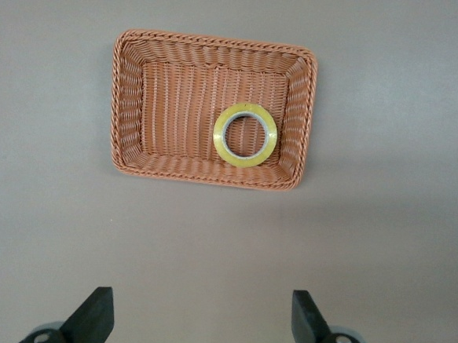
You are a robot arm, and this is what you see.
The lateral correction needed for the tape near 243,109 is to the right.
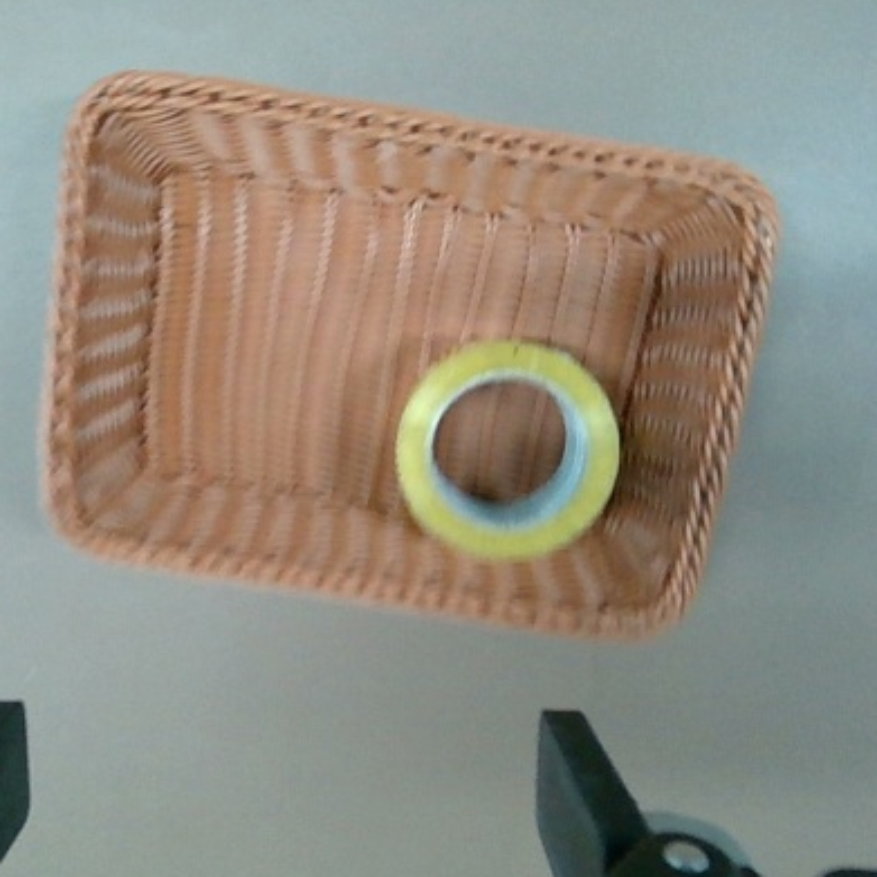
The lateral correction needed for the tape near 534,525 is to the right.
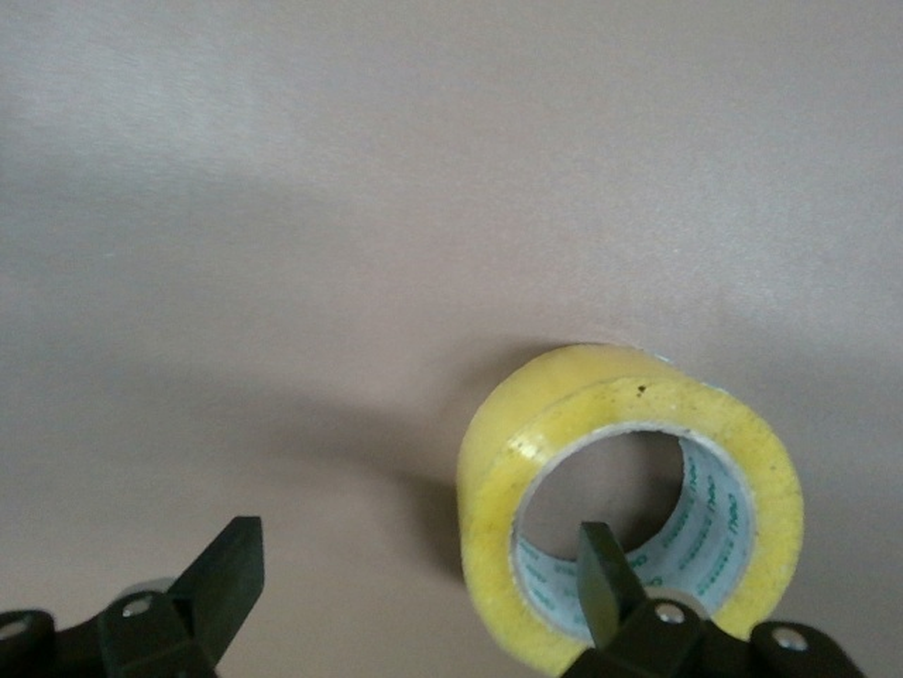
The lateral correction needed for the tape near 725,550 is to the right.
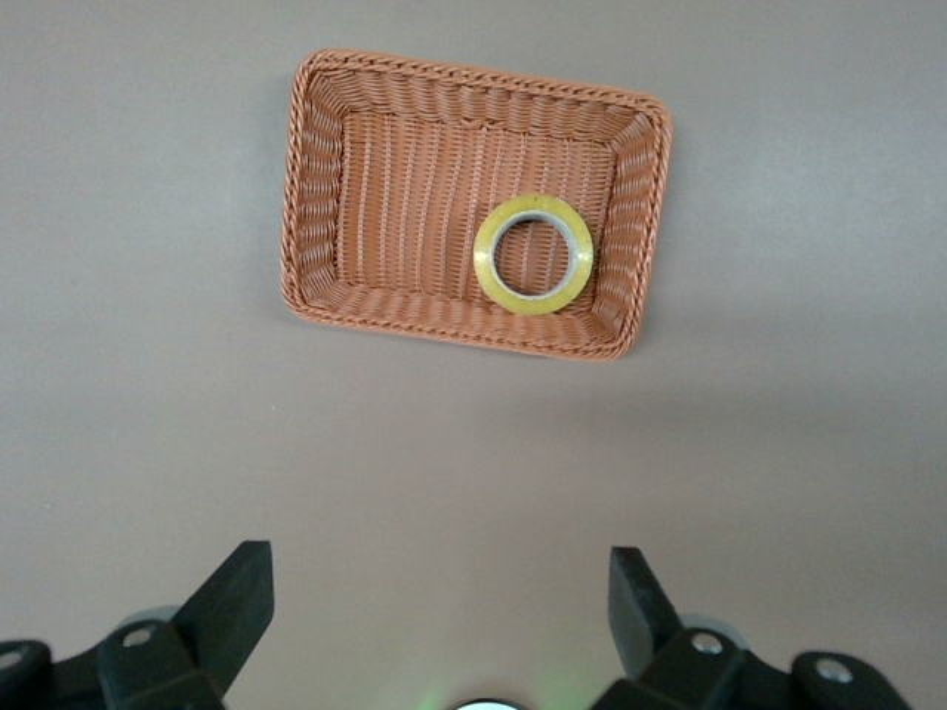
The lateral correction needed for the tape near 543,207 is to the right.
